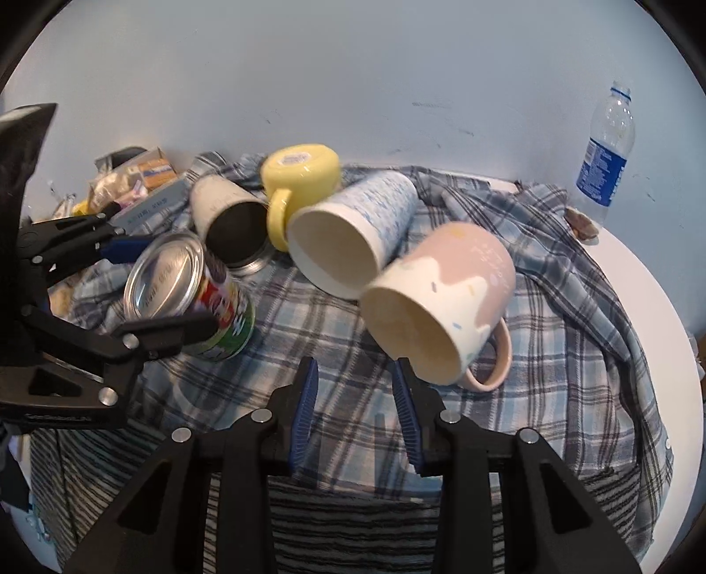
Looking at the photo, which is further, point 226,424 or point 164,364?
point 164,364

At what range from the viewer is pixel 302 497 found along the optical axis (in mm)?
122

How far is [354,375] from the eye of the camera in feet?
0.65

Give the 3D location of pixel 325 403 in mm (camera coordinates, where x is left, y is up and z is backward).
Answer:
(19, -78, -185)

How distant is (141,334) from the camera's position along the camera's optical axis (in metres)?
0.09

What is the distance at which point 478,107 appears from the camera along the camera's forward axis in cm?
30.3

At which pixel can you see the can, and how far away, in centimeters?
(193, 290), 11.5 centimeters

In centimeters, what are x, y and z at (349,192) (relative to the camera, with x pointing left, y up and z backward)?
(0.2, 8.6, -21.7)

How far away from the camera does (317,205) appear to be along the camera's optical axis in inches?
7.75

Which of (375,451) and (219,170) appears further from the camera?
(219,170)

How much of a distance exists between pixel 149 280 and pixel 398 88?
39.8 centimetres

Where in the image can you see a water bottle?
(604, 158)

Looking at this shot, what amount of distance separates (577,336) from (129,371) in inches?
12.75

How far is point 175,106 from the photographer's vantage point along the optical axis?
350 millimetres

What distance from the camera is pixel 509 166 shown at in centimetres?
36.3

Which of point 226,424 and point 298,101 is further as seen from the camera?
point 298,101

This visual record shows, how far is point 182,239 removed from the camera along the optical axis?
12.6 cm

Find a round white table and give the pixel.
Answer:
[661,309]

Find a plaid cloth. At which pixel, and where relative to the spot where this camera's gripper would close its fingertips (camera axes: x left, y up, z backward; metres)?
(552, 281), offset (-0.200, 0.050, -0.089)

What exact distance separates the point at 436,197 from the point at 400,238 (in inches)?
3.91

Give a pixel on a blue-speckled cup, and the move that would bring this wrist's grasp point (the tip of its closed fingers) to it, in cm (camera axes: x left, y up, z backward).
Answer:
(353, 235), offset (0.0, 7.9, -6.2)

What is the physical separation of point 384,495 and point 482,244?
0.17 metres

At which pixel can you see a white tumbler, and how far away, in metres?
[230, 220], 0.240 metres
